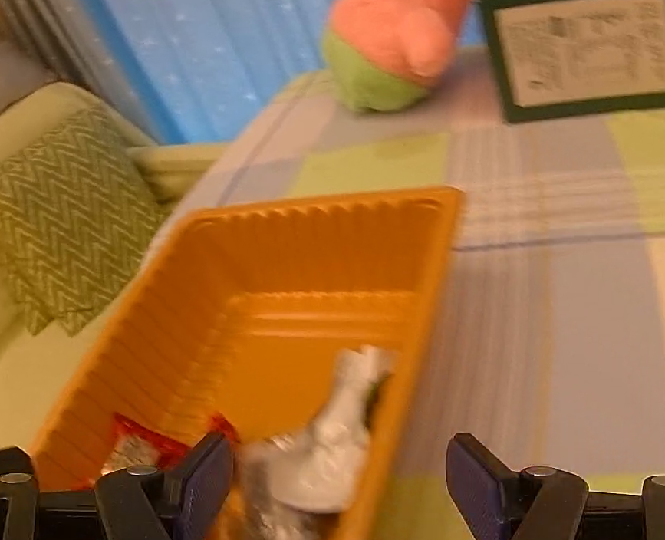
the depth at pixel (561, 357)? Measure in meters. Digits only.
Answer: 0.301
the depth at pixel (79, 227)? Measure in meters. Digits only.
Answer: 1.140
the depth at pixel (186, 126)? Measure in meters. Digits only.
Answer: 1.407
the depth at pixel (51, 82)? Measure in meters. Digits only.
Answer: 1.325
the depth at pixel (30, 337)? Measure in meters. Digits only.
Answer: 1.179
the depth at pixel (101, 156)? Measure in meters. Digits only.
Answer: 1.191
